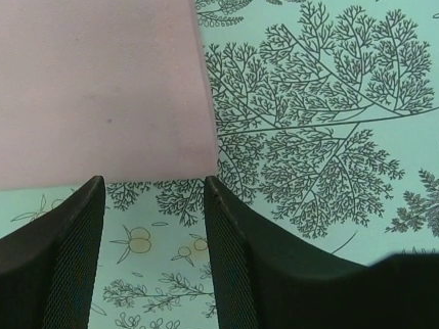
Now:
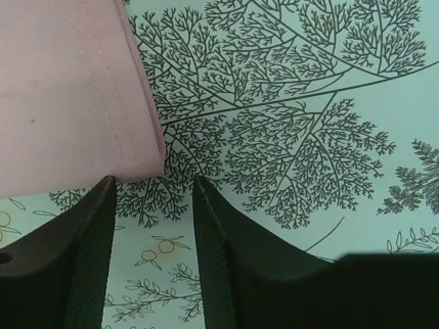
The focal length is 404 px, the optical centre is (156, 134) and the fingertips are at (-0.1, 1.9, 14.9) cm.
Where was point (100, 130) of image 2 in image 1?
[165, 133]
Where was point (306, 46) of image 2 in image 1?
[338, 83]
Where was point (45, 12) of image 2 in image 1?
[136, 33]
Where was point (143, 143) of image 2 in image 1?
[200, 147]
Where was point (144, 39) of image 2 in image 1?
[208, 65]
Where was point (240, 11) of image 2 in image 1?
[288, 50]
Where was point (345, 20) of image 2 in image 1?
[370, 65]
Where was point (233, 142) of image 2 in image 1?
[270, 157]
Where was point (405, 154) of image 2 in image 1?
[412, 181]
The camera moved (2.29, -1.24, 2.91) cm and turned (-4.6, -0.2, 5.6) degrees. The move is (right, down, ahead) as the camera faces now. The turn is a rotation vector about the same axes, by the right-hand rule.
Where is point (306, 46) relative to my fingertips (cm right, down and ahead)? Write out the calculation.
Same point in image 1: (338, 83)
Lens distortion: small
Corrected for the turn = (338, 83) rotated by (4.6, 0.2, -5.6) degrees = (335, 32)
Disparity in x = 335 - 306 = 29 px
Pixels from centre = 335 - 156 = 179 px
Depth = (focal length * move right - pixels from centre * move ahead) / disparity = (404 * 2.29 - 179 * 2.91) / 29 = (925.16 - 520.89) / 29 = 404.27 / 29 = 13.9 cm
Right of the camera = (x - centre x) * depth / focal length = (306 - 156) * 13.9 / 404 = 5.2 cm
Down from the camera = (y - centre y) * depth / focal length = (46 - 134) * 13.9 / 404 = -3.0 cm
Offset = (right, down, depth) - fingertips = (5.2, -3.0, 13.9) - (-0.1, 1.9, 14.9) = (5.3, -4.9, -1.0) cm
Between the fingers? no
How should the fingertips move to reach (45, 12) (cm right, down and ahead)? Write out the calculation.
Same point in image 1: (136, 33)
Lens distortion: small
Corrected for the turn = (136, 33) rotated by (4.6, 0.2, -5.6) degrees = (125, 0)
Disparity in x = 125 - 45 = 80 px
Pixels from centre = 125 - 156 = -31 px
Depth = (focal length * move right - pixels from centre * move ahead) / disparity = (404 * 2.29 - (-31) * 2.91) / 80 = (925.16 - (-90.21)) / 80 = 1015.37 / 80 = 12.7 cm
Right of the camera = (x - centre x) * depth / focal length = (45 - 156) * 12.7 / 404 = -3.5 cm
Down from the camera = (y - centre y) * depth / focal length = (12 - 134) * 12.7 / 404 = -3.8 cm
Offset = (right, down, depth) - fingertips = (-3.5, -3.8, 12.7) - (-0.1, 1.9, 14.9) = (-3.4, -5.7, -2.2) cm
Between the fingers? no
